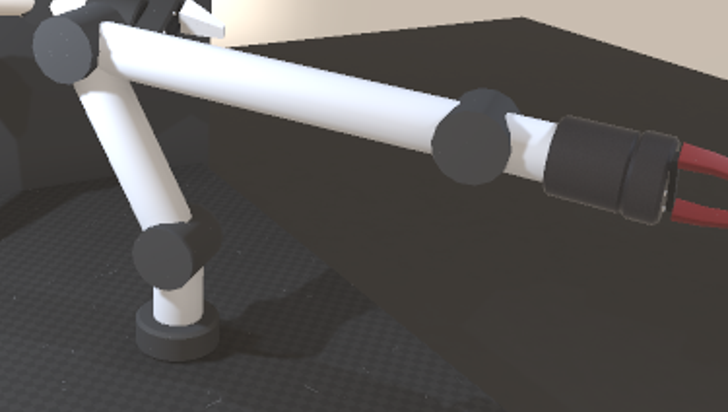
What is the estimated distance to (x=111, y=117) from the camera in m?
0.960

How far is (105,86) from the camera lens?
954mm

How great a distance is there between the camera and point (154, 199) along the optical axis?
98.3cm

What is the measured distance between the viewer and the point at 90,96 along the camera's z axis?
3.134ft

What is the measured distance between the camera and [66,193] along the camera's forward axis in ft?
4.597

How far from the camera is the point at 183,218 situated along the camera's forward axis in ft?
3.281

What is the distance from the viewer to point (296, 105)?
91.7 cm

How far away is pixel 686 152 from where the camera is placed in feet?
2.646
